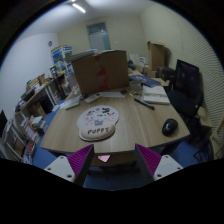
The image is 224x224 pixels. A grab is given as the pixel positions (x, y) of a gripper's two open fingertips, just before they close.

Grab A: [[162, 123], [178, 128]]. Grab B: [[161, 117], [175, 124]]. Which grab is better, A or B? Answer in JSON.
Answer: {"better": "A", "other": "finger_hits_object"}

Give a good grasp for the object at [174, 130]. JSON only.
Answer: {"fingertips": [[161, 124], [176, 132]]}

